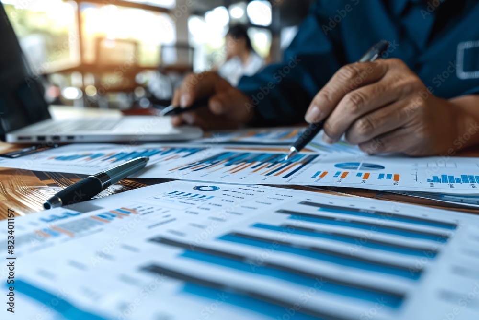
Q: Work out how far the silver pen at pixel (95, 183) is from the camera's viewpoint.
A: 37.1 centimetres
